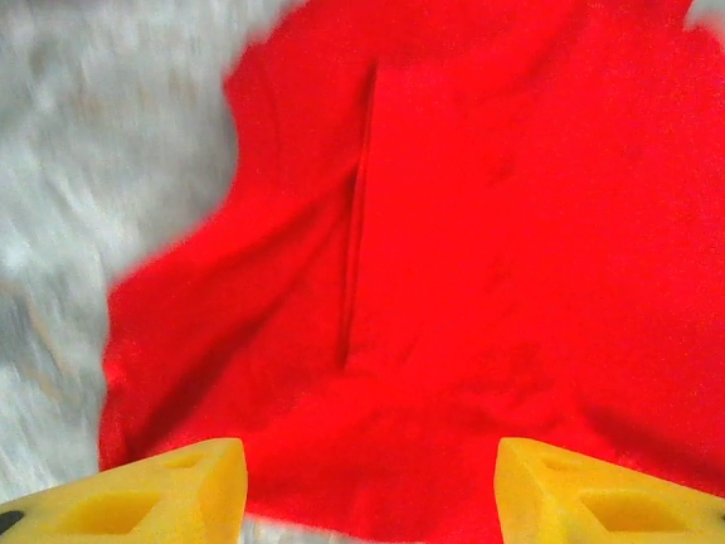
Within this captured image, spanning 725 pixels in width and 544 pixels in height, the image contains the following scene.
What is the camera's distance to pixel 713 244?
0.317 metres

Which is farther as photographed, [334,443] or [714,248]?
[714,248]

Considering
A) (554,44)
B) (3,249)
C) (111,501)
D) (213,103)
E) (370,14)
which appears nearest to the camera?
(111,501)

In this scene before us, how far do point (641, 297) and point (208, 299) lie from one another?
0.249m

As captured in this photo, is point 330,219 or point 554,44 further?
point 554,44

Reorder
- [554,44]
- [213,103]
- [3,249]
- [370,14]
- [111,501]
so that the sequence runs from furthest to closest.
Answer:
[554,44]
[370,14]
[213,103]
[3,249]
[111,501]

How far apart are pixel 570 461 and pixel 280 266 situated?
0.180 metres

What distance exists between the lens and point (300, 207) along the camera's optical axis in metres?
0.245

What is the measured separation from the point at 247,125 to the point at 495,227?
0.469ft

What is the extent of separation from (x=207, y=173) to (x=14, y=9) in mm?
113

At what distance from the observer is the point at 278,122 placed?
25.1 centimetres

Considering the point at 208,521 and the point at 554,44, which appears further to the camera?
the point at 554,44

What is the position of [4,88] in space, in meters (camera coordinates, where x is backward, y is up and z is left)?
(-0.223, 0.083, 0.163)

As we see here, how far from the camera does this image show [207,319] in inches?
8.93

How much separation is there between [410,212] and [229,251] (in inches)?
3.74

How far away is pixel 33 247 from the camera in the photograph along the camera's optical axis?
0.218 meters

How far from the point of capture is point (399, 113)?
0.268 metres

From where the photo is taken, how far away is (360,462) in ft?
0.751

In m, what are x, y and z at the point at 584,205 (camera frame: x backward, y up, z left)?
(-0.294, 0.039, -0.133)

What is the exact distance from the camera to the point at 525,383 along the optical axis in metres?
0.265

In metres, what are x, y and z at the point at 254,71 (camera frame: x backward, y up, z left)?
(-0.253, 0.103, 0.055)

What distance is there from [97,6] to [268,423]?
0.709 ft

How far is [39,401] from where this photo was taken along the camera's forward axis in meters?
0.210
